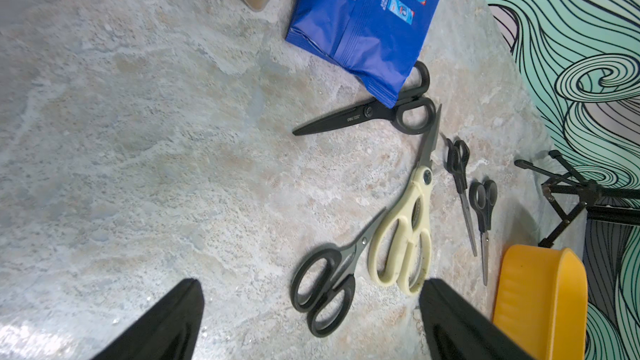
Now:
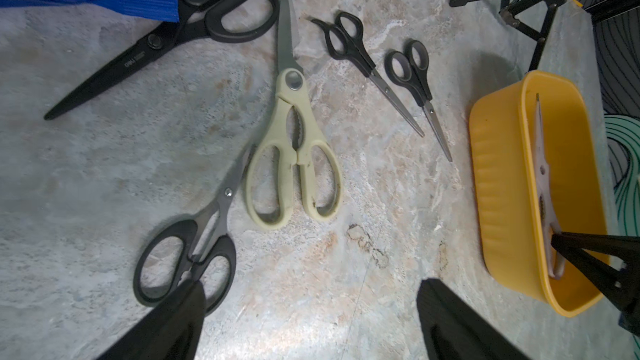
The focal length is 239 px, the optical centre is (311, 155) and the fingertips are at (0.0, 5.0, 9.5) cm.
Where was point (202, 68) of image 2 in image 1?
[378, 139]
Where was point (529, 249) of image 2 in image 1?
out of view
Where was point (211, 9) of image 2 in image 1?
[402, 105]
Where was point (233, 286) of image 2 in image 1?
[343, 319]
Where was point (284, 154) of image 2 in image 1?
[405, 230]
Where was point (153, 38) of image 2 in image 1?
[370, 110]
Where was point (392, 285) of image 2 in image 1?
out of view
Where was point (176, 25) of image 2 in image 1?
[380, 105]
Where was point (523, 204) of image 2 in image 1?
[538, 352]
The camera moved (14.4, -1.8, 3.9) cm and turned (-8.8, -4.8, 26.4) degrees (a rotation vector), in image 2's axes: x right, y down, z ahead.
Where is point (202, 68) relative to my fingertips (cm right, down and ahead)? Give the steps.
Match in image 1: (378, 139)
Lens distortion: small
Without the rotation = (378, 139) rotated by (8.8, 4.8, -26.4) degrees = (378, 67)
Parallax in x = 378 - 202 = 176 px
Pixels from centre = 378 - 311 = 67 px
Depth = (focal length · move right - pixels from centre · move ahead) / parallax = (239 · 14.4 - 67 · 3.9) / 176 = (3441.6 - 261.3) / 176 = 3180.3 / 176 = 18.1 cm
Right of the camera ≈ -8.3 cm
Down from the camera ≈ -6.2 cm
Offset = (right, down, depth) - fingertips = (-8.3, -6.2, 18.1) - (0.0, 5.0, 9.5) = (-8.3, -11.2, 8.6) cm
Between the fingers? no
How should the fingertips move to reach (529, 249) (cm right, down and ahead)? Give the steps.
Match in image 1: out of view, so can't triangulate
Depth ≈ 23.8 cm
Right of the camera ≈ 21.9 cm
Down from the camera ≈ 8.8 cm
Offset = (right, down, depth) - fingertips = (21.9, 8.8, 23.8) - (0.0, 5.0, 9.5) = (21.9, 3.8, 14.3) cm
Between the fingers? no
